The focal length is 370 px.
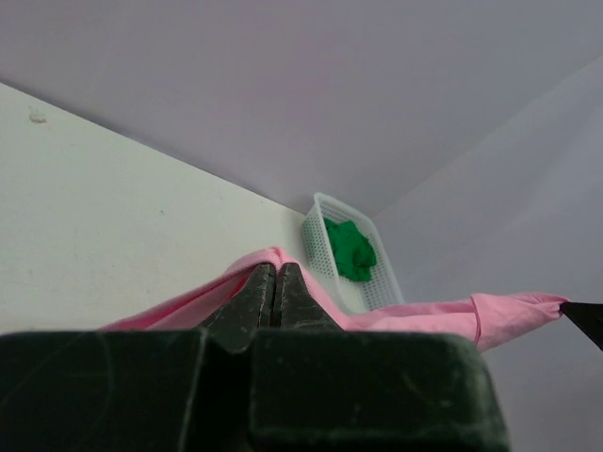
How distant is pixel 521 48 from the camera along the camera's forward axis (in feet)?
2.489

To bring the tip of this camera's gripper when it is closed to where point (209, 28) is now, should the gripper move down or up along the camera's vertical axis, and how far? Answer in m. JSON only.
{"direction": "up", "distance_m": 0.364}

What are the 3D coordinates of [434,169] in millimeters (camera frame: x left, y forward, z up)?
(-391, 1027, 166)

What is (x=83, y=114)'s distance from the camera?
724 millimetres

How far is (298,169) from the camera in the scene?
0.945 m

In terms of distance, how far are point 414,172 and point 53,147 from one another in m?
0.845

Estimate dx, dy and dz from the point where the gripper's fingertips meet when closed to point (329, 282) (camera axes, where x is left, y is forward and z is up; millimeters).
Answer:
(-91, 765, -113)

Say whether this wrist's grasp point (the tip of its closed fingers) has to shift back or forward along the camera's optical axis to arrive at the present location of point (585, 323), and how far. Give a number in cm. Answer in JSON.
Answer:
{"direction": "forward", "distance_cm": 30.9}

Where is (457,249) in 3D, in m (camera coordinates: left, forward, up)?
(-0.408, 0.923, -0.049)

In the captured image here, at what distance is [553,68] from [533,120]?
11.5 cm

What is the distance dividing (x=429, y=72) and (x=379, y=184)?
339 mm

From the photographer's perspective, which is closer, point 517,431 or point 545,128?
point 517,431

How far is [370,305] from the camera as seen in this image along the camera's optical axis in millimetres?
1008

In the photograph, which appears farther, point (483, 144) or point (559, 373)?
point (483, 144)

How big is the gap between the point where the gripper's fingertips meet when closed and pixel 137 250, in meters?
0.558

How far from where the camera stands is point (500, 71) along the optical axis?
2.606 ft

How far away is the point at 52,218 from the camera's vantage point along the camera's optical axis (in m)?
0.569

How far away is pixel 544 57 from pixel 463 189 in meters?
0.330

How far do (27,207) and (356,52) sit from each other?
629mm

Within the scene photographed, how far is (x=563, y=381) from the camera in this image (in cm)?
69.6

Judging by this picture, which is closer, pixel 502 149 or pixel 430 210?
pixel 502 149

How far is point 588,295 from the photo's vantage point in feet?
2.310

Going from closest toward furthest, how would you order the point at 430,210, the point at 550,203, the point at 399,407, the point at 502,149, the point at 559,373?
the point at 399,407 < the point at 559,373 < the point at 550,203 < the point at 502,149 < the point at 430,210

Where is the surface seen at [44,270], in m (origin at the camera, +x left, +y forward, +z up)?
(0.355, 0.520, -0.058)

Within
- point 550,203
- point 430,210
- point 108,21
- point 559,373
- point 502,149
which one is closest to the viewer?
point 108,21

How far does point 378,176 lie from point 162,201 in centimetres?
57.2

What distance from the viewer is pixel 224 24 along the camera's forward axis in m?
0.633
